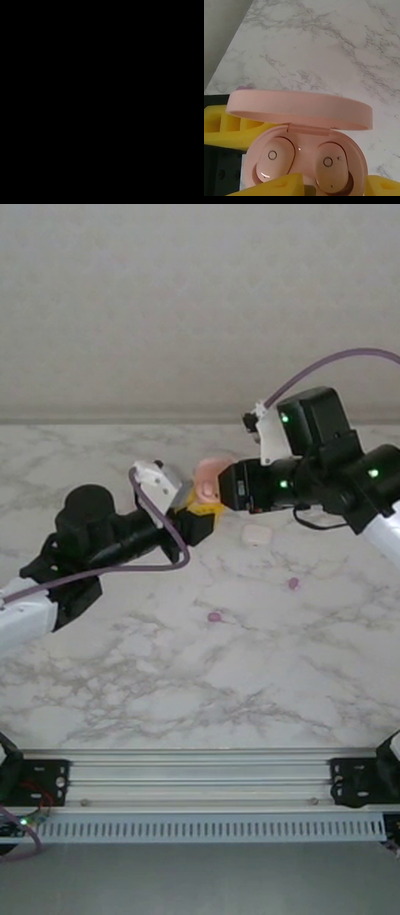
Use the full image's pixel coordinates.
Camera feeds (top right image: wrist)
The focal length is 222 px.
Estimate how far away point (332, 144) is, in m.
0.10
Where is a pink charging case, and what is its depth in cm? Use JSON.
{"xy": [305, 111], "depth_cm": 7.2}
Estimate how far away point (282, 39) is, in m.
0.57
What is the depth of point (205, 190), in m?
0.13
